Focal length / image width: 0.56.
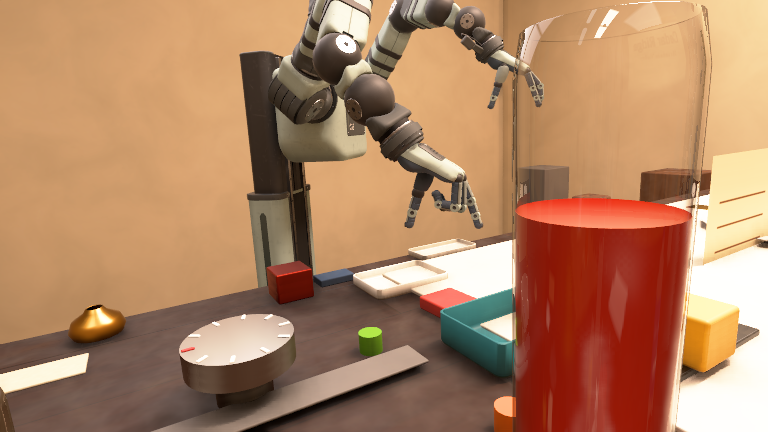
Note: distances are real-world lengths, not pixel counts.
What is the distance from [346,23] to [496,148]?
3.27 meters

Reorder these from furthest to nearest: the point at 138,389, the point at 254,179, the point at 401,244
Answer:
the point at 401,244, the point at 254,179, the point at 138,389

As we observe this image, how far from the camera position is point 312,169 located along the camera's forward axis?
9.525 ft

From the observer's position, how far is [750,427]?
1.075 feet

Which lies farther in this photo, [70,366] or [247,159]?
[247,159]

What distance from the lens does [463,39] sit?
0.88m

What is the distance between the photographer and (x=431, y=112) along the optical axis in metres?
3.31

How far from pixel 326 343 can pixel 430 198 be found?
9.717 ft

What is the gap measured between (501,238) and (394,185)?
2330mm

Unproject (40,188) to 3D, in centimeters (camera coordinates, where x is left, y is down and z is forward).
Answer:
(173.3, -13.9, 219.7)

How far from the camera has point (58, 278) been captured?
2.29 m

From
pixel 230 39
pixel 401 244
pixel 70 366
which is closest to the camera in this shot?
pixel 70 366

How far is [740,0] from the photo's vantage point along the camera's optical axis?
2.19m

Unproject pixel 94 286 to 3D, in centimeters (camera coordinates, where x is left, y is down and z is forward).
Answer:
(157.9, 38.5, 237.5)

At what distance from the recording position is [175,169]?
8.174ft

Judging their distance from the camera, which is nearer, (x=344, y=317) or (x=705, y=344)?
(x=705, y=344)

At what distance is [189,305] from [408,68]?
282.3 centimetres

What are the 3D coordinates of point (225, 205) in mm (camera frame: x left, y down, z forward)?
(967, -64, 2657)

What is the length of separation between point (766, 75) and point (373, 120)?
8.285 ft

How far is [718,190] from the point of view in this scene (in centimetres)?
67.4

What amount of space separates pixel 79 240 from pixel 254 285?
983 millimetres

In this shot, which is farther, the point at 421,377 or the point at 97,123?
the point at 97,123

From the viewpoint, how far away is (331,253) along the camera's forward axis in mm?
3062
